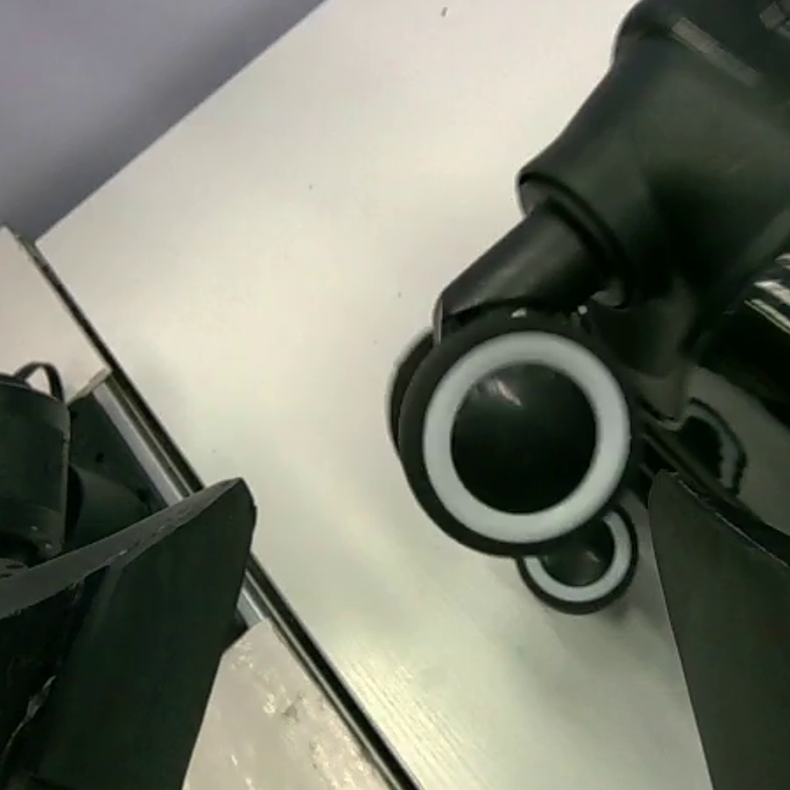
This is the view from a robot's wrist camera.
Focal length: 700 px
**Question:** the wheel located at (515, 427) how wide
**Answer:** Approximately 0.051 m.

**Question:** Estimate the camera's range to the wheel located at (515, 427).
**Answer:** Close to 0.152 m.

